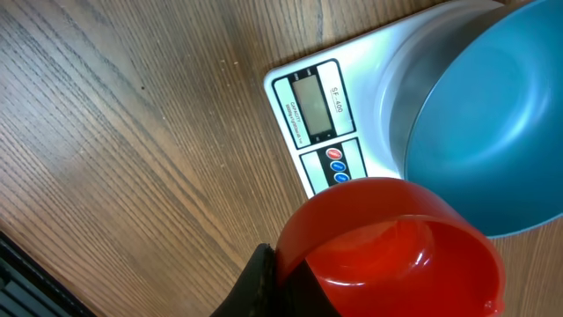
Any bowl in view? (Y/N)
Y
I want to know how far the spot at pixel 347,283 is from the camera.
about 10.9 centimeters
